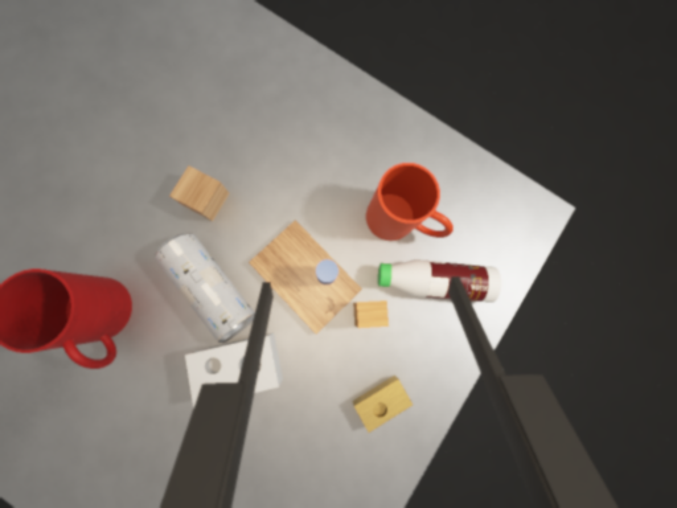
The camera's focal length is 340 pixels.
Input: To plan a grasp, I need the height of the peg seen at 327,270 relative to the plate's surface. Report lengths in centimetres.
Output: about 6.6cm
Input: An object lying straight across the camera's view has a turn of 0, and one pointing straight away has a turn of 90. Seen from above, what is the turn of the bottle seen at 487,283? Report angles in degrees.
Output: about 5 deg
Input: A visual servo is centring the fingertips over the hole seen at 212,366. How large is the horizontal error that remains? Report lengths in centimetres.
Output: about 16.0cm
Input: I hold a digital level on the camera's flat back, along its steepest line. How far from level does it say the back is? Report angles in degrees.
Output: about 9 deg
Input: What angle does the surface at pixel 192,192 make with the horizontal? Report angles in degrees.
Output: about 0 deg
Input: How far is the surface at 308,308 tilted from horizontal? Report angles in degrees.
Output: about 0 deg
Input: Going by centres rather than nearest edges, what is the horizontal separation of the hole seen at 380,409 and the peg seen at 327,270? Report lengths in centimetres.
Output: about 17.4cm
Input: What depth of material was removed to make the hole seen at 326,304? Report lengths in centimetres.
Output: about 0.7cm
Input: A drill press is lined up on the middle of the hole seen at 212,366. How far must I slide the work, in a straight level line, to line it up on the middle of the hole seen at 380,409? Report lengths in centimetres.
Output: about 20.1cm
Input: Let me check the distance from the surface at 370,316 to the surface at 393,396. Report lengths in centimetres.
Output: about 10.3cm
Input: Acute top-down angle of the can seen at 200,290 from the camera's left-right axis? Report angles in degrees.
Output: about 51 deg
